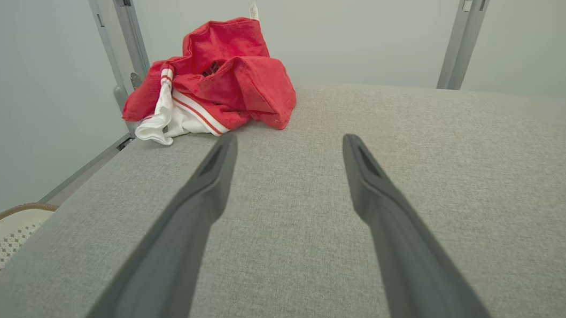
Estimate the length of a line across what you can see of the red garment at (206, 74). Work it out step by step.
Real size: about 13.7 cm
Edges: (202, 25), (211, 128)
Apparent size = sqrt((211 - 202)^2 + (128 - 25)^2) = 103 px
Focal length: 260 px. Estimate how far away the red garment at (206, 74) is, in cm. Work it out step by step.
Distance from the camera = focal length * real size / apparent size = 260 * 13.7 / 103 = 34.6 cm
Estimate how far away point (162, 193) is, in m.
0.26
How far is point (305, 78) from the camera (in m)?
0.78
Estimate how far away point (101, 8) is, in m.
0.69
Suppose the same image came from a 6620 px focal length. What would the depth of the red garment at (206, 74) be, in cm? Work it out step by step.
Distance from the camera = focal length * real size / apparent size = 6620 * 13.7 / 103 = 880.5 cm
